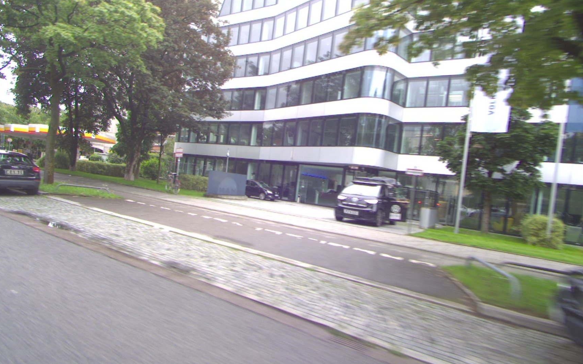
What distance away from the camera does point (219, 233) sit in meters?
9.16

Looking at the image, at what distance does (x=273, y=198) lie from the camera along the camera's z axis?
26.7 metres

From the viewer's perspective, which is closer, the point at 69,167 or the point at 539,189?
the point at 539,189

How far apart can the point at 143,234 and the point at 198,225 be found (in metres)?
1.94

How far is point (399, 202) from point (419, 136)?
1391 centimetres

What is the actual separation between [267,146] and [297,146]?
12.4 feet

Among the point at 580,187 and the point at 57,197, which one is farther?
the point at 580,187

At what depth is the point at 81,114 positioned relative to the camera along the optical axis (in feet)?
95.7

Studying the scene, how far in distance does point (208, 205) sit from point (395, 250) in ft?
28.8

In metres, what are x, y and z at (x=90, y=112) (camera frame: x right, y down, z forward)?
(-16.28, -5.37, 27.50)

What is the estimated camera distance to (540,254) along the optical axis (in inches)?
409

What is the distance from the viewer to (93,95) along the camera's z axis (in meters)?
29.6

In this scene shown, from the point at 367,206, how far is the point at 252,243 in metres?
6.90

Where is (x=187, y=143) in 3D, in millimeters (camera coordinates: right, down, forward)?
(-11112, -3934, 36058)

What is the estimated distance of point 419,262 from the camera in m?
7.68

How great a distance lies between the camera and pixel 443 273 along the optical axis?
7038 mm

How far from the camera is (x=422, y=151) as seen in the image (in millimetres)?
23723

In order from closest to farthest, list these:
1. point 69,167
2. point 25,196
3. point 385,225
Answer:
point 25,196 < point 385,225 < point 69,167

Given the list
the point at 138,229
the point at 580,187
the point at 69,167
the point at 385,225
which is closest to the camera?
the point at 138,229

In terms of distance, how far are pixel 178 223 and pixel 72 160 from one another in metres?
22.5

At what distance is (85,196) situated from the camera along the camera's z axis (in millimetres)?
13305

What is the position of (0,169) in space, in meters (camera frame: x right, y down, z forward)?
(-9.69, -0.40, 11.25)

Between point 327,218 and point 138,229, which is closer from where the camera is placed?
point 138,229
